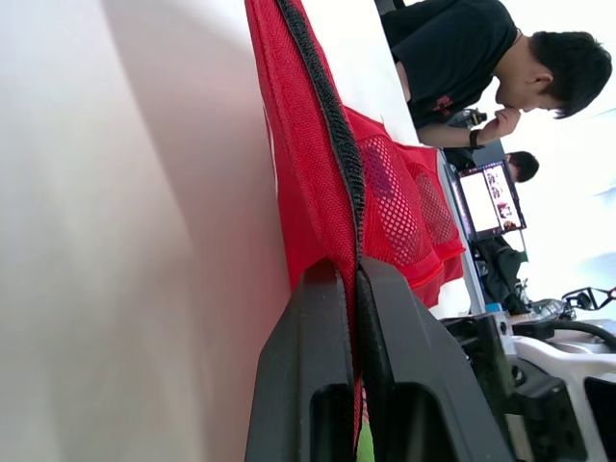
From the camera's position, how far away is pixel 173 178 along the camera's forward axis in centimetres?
13.3

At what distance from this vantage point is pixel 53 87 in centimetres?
10.4

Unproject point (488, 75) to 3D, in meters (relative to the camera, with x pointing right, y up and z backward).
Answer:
(0.475, 0.424, -1.002)

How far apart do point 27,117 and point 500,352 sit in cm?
19.2

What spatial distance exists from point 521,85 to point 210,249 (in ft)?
3.729

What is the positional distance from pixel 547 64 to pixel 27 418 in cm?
122.0

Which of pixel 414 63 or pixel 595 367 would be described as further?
pixel 414 63

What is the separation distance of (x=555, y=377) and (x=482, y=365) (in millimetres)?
33

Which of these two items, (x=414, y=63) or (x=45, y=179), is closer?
(x=45, y=179)

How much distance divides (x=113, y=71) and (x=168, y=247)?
0.062 meters

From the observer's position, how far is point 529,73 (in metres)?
0.990

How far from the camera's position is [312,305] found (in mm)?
70

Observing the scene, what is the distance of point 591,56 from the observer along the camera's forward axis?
0.943 meters

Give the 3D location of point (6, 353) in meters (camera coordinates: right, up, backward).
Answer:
(-0.064, -0.025, -0.079)

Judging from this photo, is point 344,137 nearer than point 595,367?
Yes

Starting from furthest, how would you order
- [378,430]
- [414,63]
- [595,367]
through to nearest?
[414,63] > [595,367] > [378,430]

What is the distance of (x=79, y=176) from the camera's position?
104mm

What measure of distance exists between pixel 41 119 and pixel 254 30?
0.062 m

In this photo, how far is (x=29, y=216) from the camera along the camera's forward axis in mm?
90

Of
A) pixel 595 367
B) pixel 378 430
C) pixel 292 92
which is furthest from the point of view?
pixel 595 367

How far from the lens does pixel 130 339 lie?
0.101m

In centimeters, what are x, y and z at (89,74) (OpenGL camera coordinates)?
(-6.9, 5.0, -11.6)

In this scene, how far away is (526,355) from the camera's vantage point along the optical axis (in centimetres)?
17.9
